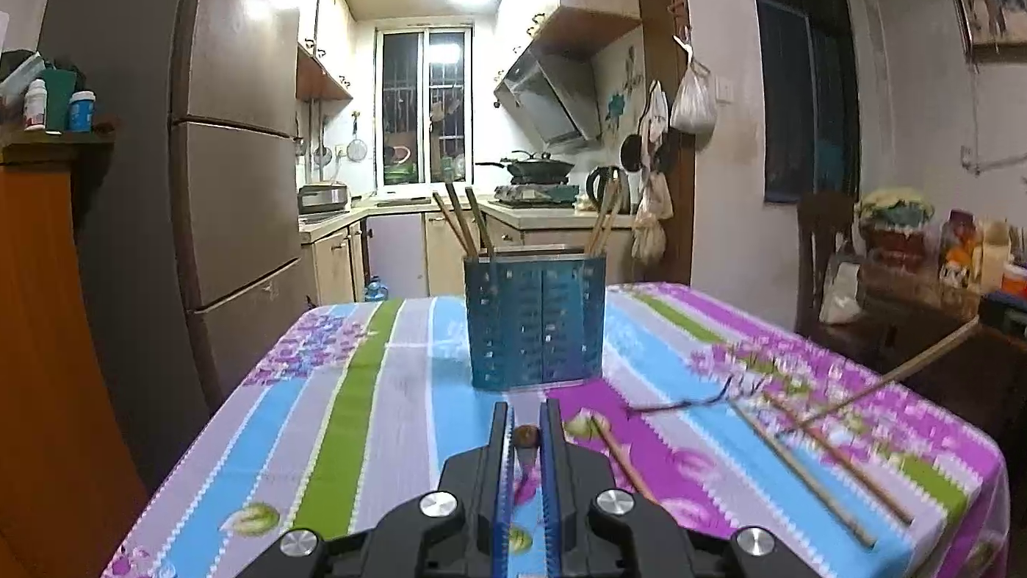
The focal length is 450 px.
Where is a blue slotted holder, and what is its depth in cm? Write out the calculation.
Position in the image: (535, 323)
Edge pixels: (467, 324), (603, 317)
Size in pixels = sqrt((603 - 467)**2 + (324 - 317)**2) = 136 px
Actual size ~ 14.6 cm
Distance = focal length * actual size / size in pixels = 450 * 14.6 / 136 = 48.3 cm
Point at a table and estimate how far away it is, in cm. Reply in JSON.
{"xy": [394, 411], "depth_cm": 43.6}
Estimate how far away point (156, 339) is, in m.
0.66
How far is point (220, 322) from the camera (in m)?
0.73
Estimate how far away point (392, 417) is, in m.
0.42
